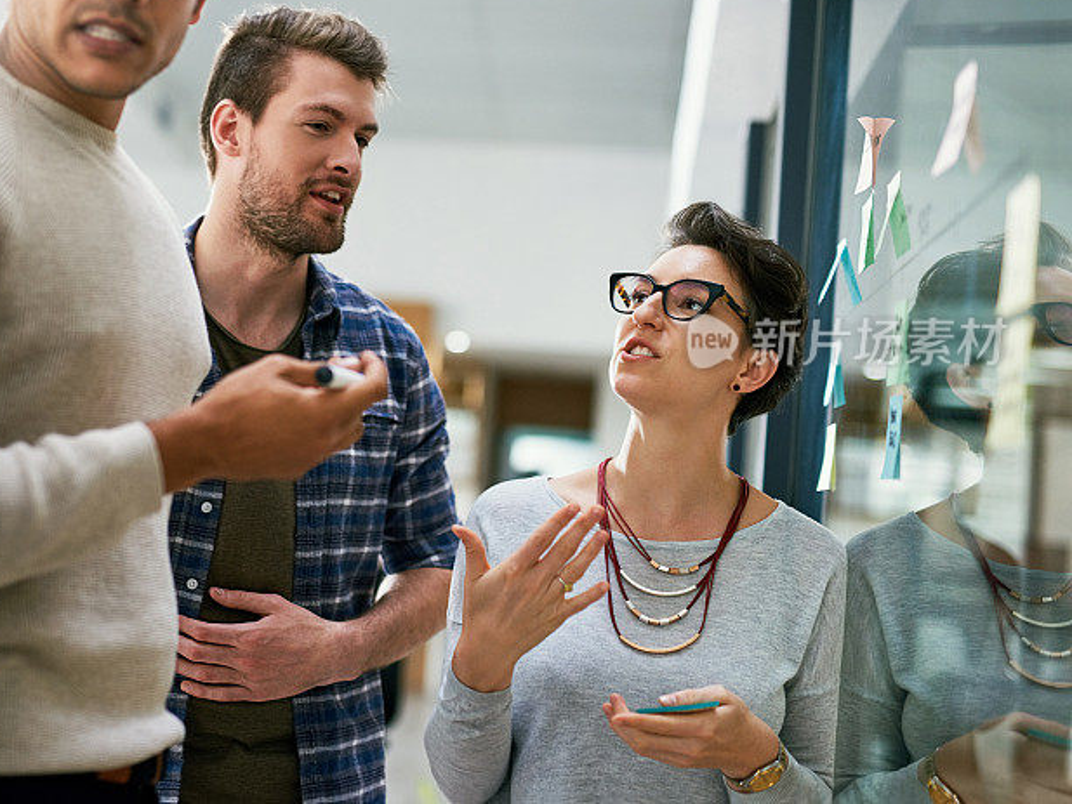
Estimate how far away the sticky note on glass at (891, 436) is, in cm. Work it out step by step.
Opposite edges: (894, 392), (891, 480)
Actual span ≈ 11.3 cm
Span in pixels = √((894 - 891)² + (480 - 392)²) = 88 px
Focal length ≈ 1280 px
Distance from the camera = focal length × actual span / span in pixels = 1280 × 11.3 / 88 = 164.4 cm
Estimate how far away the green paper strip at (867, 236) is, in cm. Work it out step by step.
Opposite edges: (870, 193), (864, 270)
Actual span ≈ 11.1 cm
Span in pixels = √((870 - 864)² + (270 - 193)²) = 77 px
Distance from the camera = focal length × actual span / span in pixels = 1280 × 11.1 / 77 = 184.5 cm
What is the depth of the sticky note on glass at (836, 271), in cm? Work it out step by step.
Opposite edges: (846, 240), (819, 305)
Actual span ≈ 10.8 cm
Span in pixels = √((846 - 819)² + (305 - 240)²) = 70 px
Distance from the camera = focal length × actual span / span in pixels = 1280 × 10.8 / 70 = 197.5 cm
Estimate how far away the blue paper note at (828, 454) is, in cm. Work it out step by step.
Opposite edges: (834, 424), (824, 492)
Actual span ≈ 10.2 cm
Span in pixels = √((834 - 824)² + (492 - 424)²) = 69 px
Distance from the camera = focal length × actual span / span in pixels = 1280 × 10.2 / 69 = 189.2 cm
